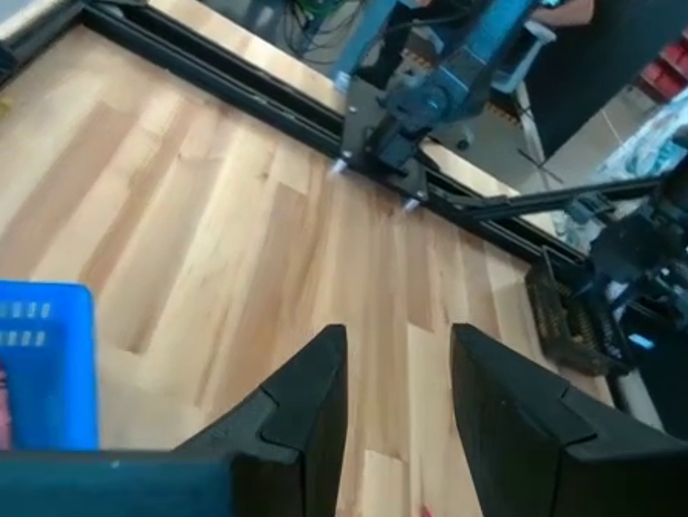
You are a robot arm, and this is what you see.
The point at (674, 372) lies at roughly 33.9 in from the camera.
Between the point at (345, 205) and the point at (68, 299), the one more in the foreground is the point at (68, 299).
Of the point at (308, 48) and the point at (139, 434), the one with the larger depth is the point at (308, 48).
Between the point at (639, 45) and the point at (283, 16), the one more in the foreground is the point at (283, 16).
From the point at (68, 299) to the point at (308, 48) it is 102.2 in.
